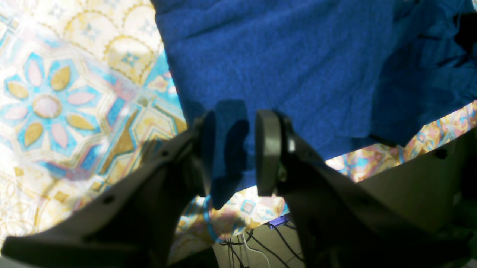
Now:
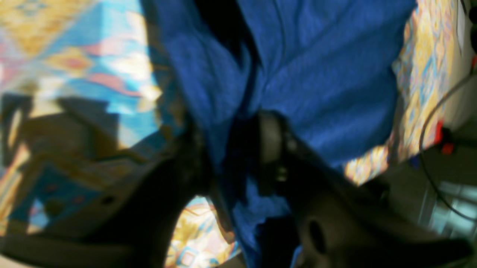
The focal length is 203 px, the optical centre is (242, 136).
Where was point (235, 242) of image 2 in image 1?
[284, 199]
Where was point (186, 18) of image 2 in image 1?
[214, 40]
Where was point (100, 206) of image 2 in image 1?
on the gripper
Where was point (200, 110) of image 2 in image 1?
[233, 95]
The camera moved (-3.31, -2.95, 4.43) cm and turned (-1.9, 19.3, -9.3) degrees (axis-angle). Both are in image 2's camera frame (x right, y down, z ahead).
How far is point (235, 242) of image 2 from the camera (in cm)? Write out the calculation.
Match in image 1: (284, 199)
Lens distortion: small
With the camera's turn undone = (284, 199) rotated by (1.9, -19.3, 9.3) degrees = (205, 192)
Disparity in y = 192 − 242 = -50 px
Pixels from centre = 192 − 136 = 56 px
Depth = (focal length × move down − pixels from centre × move ahead) / disparity = (203 × (-2.95) − 56 × 4.43) / (-50) = (-598.85 − 248.08) / (-50) = -846.93 / (-50) = 16.9 cm
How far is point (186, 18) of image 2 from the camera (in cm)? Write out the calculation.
Match in image 1: (214, 40)
Lens distortion: small
With the camera's turn undone = (214, 40) rotated by (1.9, -19.3, 9.3) degrees = (156, 12)
Disparity in x = 156 − 186 = -30 px
Pixels from centre = 156 − 242 = -86 px
Depth = (focal length × move right − pixels from centre × move ahead) / disparity = (203 × (-3.31) − (-86) × 4.43) / (-30) = (-671.93 − (-380.98)) / (-30) = -290.95 / (-30) = 9.7 cm
